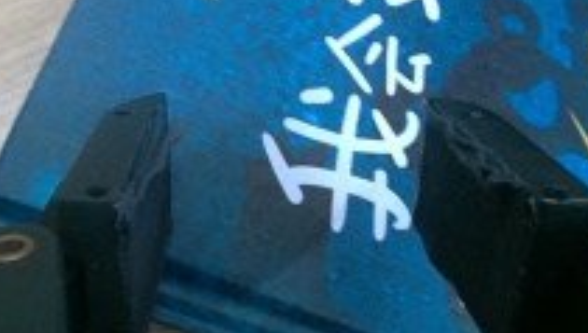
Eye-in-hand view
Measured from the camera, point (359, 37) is 5 inches away.
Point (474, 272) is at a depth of 3 inches.
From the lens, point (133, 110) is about 4 inches away.
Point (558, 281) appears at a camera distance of 3 inches.
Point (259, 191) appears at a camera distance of 5 inches.
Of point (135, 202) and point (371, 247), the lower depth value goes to point (135, 202).
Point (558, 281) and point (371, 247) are 2 inches apart.
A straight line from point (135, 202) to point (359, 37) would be 3 inches long.
